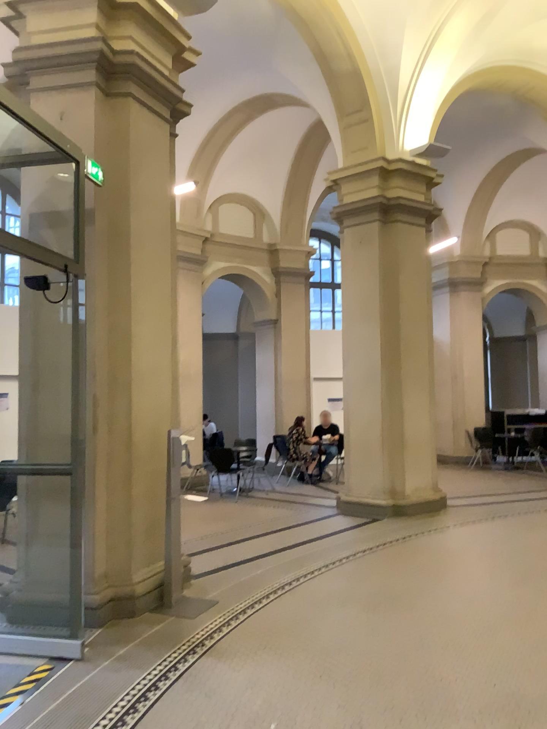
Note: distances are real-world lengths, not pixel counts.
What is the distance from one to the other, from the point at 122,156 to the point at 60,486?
2.60 m

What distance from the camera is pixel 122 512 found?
15.3 ft

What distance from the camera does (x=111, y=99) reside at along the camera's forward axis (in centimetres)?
470

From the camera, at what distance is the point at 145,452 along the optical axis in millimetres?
4812

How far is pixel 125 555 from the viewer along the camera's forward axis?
4.61 meters

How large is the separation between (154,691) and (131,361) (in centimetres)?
238

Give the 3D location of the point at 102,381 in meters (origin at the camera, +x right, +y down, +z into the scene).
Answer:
(-1.30, 0.15, 4.59)

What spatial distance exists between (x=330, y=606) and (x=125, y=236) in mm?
3241

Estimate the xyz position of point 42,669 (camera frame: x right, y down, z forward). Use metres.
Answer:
(-1.37, 1.81, 3.59)

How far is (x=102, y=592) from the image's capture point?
440cm

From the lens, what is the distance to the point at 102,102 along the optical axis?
15.2 feet

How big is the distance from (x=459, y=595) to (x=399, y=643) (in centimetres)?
104

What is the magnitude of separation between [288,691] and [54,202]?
144 inches

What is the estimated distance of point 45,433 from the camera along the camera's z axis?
450 centimetres

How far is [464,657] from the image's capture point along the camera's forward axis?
3648 mm

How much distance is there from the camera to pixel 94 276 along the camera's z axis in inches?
179

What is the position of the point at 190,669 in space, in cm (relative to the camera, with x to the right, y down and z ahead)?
(-49, 179, 355)
